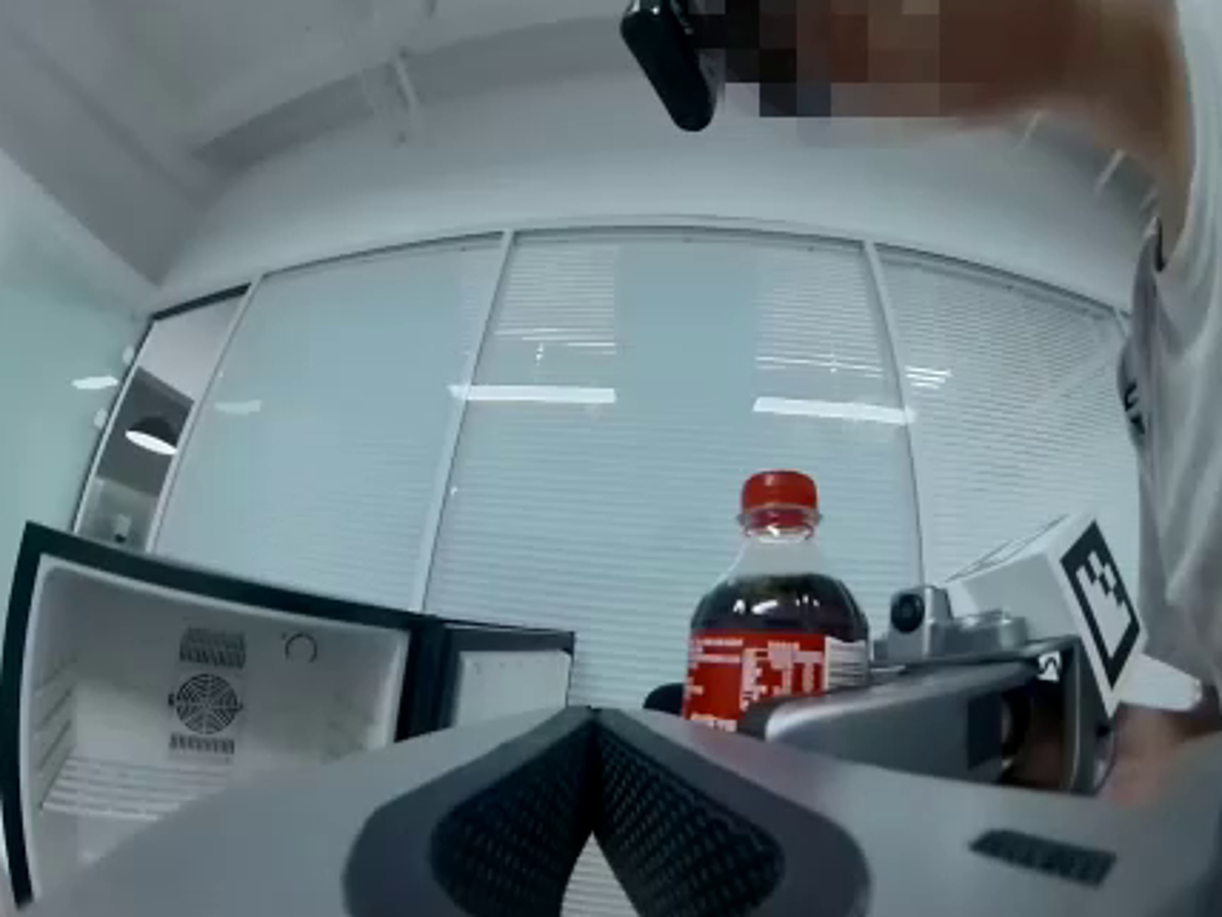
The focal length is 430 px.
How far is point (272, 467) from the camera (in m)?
1.087
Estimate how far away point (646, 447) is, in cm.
95.4
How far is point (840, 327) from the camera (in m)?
0.983
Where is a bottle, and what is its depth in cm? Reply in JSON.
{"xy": [778, 629], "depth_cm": 11.0}
